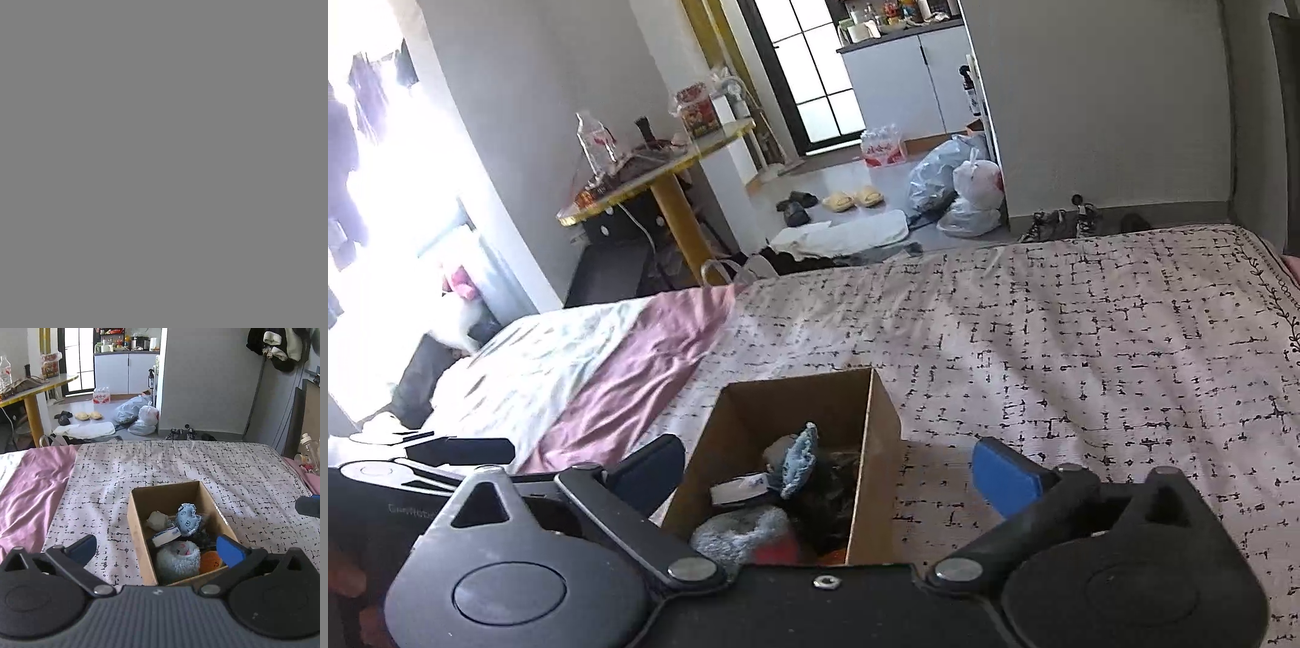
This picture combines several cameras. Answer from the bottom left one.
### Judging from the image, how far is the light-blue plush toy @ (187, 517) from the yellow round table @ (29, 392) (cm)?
76.7

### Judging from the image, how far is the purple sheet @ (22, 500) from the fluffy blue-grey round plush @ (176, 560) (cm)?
48.5

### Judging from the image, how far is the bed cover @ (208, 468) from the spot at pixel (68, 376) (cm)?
79.2

